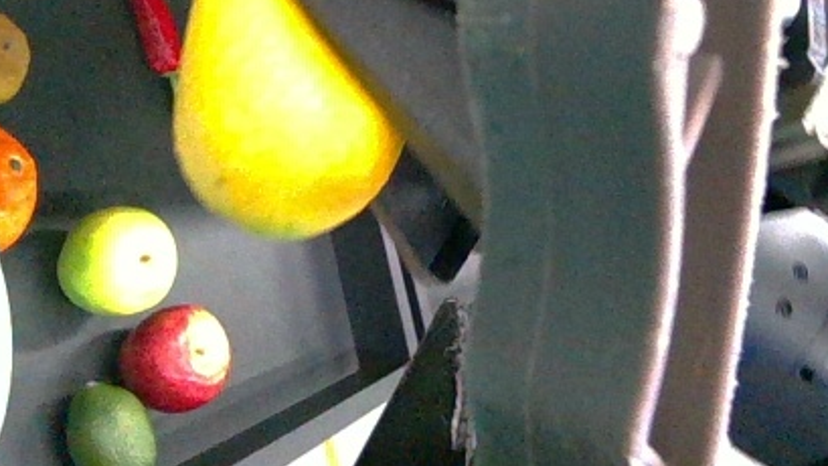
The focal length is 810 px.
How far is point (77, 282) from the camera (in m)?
0.555
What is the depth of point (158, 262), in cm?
57.9
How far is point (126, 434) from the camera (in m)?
0.542
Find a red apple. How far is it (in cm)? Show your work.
Position in the image: (177, 357)
Endpoints: (140, 397), (216, 321)
Size in the image = √((216 − 140)² + (397 − 321)²) = 107 px
Real size ≈ 7.5 cm
Depth = focal length × real size / size in the image = 810 × 7.5 / 107 = 56.8 cm
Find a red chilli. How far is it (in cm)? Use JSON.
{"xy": [154, 23], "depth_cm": 69.7}
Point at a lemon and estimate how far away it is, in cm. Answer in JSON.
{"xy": [286, 148], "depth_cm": 14.3}
